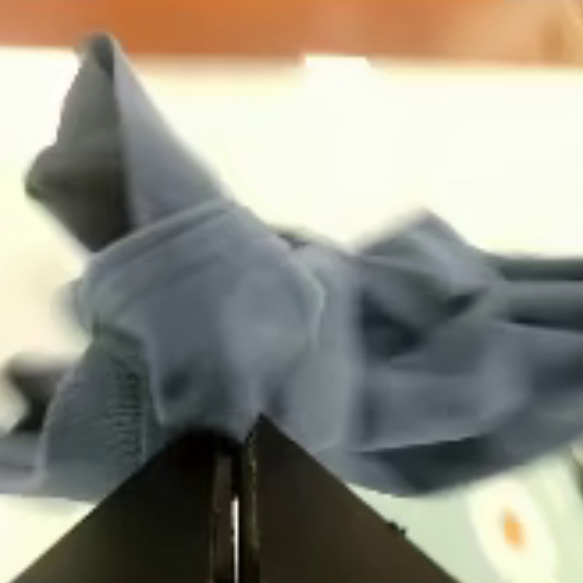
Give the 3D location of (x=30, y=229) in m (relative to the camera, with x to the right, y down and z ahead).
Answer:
(-0.196, -0.047, 0.634)

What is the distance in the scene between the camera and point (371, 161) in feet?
3.19

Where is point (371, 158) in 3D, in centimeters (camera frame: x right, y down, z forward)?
(9.0, -15.1, 97.6)

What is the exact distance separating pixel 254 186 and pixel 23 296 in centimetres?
28.8

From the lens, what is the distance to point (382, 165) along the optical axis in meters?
0.98

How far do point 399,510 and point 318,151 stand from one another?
0.39 meters

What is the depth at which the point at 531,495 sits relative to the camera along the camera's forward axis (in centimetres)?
88.1

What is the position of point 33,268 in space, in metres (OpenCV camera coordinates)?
(-0.190, -0.017, 0.622)

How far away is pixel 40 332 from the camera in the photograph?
602 mm

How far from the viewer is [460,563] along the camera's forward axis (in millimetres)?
767

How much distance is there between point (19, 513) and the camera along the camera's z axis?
1.723 feet

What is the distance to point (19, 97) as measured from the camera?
2.219 feet

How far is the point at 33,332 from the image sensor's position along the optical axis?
60.1 cm

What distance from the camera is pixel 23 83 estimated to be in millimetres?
684

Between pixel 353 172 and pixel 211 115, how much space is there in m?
0.19
